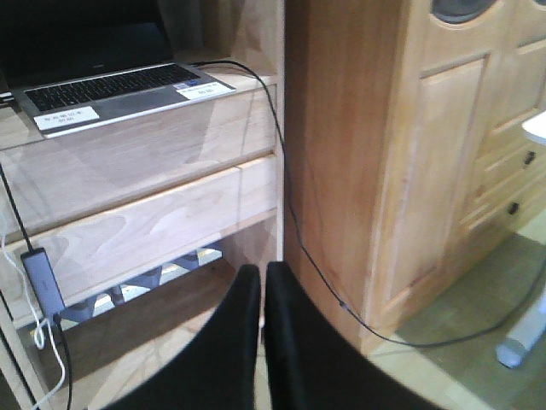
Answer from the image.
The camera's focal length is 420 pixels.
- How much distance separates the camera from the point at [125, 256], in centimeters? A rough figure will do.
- Estimated at 78 cm.
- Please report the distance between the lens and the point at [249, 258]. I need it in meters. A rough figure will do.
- About 1.11 m.
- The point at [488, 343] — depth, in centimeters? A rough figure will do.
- The depth is 121 cm.
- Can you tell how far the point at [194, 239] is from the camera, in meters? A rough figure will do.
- It's about 0.86 m away.
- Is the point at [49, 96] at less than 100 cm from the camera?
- Yes
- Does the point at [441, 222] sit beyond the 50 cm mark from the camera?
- Yes
